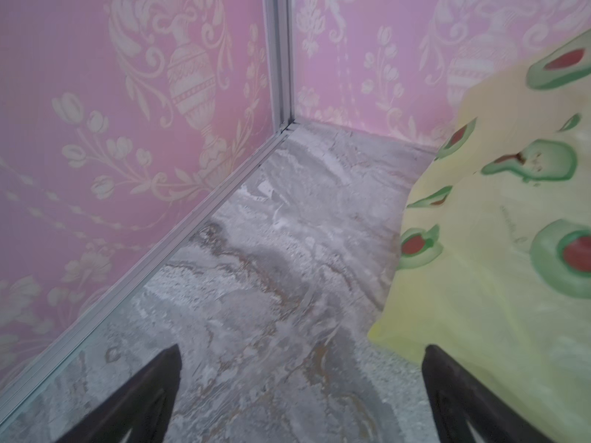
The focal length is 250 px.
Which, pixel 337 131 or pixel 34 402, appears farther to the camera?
pixel 337 131

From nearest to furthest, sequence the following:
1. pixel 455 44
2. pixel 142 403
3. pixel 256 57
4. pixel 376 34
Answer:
pixel 142 403, pixel 455 44, pixel 376 34, pixel 256 57

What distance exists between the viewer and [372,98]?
1.467 feet

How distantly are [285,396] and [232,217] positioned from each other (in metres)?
0.20

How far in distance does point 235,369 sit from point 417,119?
44.9cm

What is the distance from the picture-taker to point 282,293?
0.831ft

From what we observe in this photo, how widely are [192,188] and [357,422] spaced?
34.3 cm

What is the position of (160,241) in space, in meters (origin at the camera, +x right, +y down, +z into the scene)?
(-0.193, 0.027, 0.362)

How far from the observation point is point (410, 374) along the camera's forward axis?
20.3 cm

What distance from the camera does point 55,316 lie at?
271 millimetres

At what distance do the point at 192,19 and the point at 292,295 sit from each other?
0.33m

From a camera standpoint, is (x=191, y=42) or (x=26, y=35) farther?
(x=191, y=42)

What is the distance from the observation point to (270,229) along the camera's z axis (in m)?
0.31

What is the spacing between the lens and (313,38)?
1.421 feet

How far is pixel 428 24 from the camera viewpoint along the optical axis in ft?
1.15

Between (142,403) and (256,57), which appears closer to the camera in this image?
(142,403)

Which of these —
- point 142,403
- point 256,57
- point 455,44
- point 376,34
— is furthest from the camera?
point 256,57

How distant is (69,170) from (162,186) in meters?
0.10

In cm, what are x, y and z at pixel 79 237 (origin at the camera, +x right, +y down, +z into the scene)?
(-22.6, 1.6, 26.7)

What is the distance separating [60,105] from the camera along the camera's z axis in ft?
0.72

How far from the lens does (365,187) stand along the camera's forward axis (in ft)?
1.18

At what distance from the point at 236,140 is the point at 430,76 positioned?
0.34 meters

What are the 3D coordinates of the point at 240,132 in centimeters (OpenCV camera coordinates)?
(-9.8, -15.0, 44.9)
